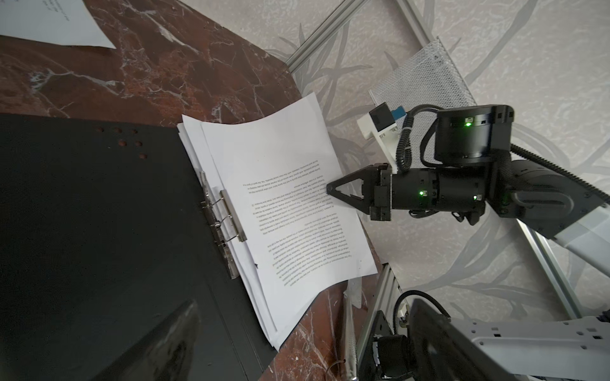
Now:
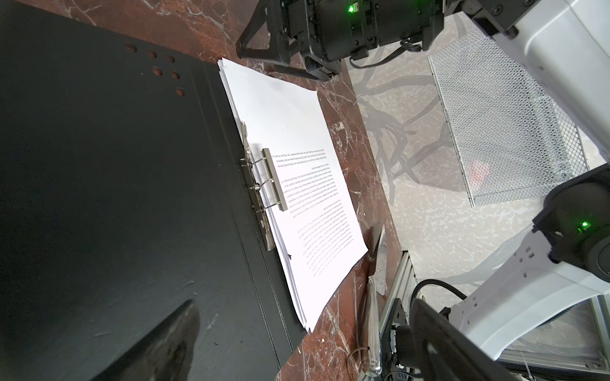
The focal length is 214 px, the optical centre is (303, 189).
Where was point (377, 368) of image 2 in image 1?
[354, 378]
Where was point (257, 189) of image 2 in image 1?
[218, 225]
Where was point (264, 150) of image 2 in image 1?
[222, 192]
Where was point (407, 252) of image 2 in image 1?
[388, 265]
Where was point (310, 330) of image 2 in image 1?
[281, 348]
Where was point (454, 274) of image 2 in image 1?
[433, 278]
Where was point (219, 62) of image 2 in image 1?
[179, 125]
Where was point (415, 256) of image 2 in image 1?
[396, 267]
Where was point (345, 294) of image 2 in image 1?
[319, 312]
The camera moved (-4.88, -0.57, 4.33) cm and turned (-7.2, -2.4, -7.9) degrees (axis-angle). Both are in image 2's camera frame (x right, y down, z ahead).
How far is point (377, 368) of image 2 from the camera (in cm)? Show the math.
In image 1: (354, 378)
Lens distortion: small, but non-square pixels can throw off triangulation
Depth by eye ≈ 30.0 cm
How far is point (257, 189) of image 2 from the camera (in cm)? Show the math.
In image 1: (218, 225)
Lens distortion: small
Without the rotation = (218, 225) rotated by (7.2, 2.4, 7.9) degrees = (227, 186)
Disparity in x = 227 - 257 = -30 px
Pixels from centre = 227 - 303 = -76 px
Depth = (focal length · move right - pixels from centre · move ahead) / disparity = (214 · (-4.88) - (-76) · 4.33) / (-30) = (-1044.32 - (-329.08)) / (-30) = -715.24 / (-30) = 23.8 cm
